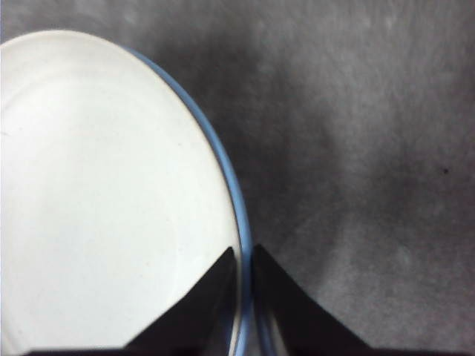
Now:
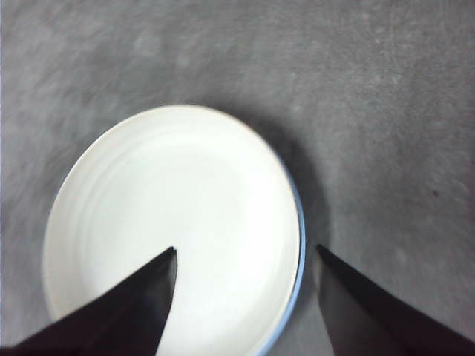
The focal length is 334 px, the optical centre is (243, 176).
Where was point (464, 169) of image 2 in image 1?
out of view
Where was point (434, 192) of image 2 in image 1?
[444, 168]
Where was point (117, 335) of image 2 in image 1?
on the gripper
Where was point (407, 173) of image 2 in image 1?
[408, 145]
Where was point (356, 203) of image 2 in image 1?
[343, 189]
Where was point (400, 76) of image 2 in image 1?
[395, 15]
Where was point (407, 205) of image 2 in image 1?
[410, 188]
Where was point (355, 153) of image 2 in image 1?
[339, 122]
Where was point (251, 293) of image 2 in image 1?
hidden
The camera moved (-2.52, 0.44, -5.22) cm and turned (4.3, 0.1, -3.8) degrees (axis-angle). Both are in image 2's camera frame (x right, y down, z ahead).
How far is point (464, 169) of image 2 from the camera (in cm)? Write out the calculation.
In image 1: out of view, so can't triangulate
Estimated depth ≈ 19.9 cm
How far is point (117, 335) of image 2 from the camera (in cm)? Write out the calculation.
In image 1: it moves with the camera, so can't triangulate
Estimated depth ≈ 7.8 cm
